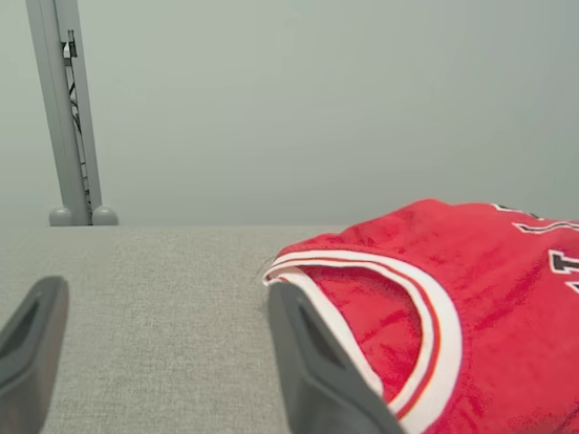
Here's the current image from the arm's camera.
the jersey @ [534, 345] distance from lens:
256 mm
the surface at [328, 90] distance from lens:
730 mm
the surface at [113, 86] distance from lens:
697 mm
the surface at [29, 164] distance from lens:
726 mm
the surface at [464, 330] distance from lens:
261 mm
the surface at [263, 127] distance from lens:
743 mm
